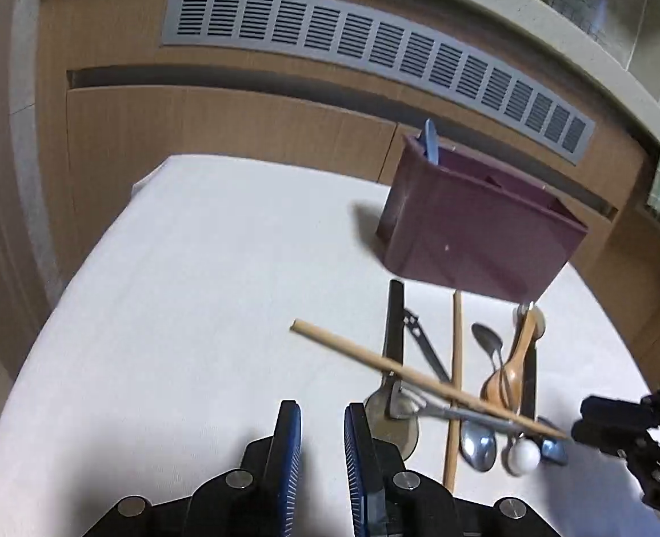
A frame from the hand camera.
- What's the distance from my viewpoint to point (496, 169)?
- 308 mm
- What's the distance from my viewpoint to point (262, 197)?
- 349 mm
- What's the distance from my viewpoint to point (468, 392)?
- 213 mm
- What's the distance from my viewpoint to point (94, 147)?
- 381 mm
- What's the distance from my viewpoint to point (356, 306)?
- 253 mm
